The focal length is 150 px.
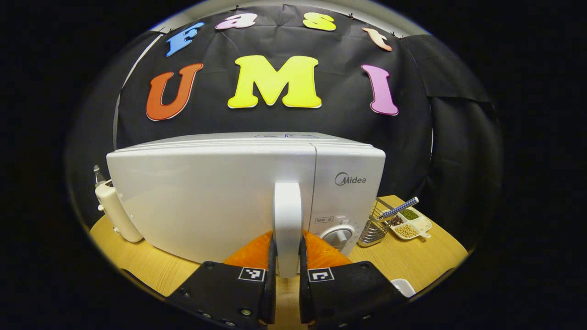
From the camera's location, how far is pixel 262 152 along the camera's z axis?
108mm

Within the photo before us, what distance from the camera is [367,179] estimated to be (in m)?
0.123

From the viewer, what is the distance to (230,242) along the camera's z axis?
0.131 m

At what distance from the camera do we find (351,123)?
0.517m

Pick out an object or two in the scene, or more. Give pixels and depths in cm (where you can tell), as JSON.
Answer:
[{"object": "round dial", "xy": [338, 237], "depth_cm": 13.6}, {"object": "white microwave oven", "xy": [248, 193], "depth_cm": 11.5}, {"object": "tall white vertical handle", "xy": [287, 229], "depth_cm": 10.0}, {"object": "light wooden table", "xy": [404, 261]}]

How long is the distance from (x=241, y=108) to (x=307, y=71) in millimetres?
311

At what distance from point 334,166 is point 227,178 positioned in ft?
0.287

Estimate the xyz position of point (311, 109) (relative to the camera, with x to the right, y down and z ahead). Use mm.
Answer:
(66, -239, 500)

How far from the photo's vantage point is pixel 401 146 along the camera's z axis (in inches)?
20.56

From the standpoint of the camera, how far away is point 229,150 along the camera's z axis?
0.106 metres

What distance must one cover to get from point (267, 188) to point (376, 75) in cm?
73.3

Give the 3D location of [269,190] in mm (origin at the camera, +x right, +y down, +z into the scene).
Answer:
(-19, 22, 116)

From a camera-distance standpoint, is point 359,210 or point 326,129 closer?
point 359,210

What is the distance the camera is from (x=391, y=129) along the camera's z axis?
1.709 feet

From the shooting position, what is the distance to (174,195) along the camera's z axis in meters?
0.110

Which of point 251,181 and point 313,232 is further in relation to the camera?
point 313,232

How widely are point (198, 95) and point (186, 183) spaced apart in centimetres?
52.5

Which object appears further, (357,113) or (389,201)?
(357,113)
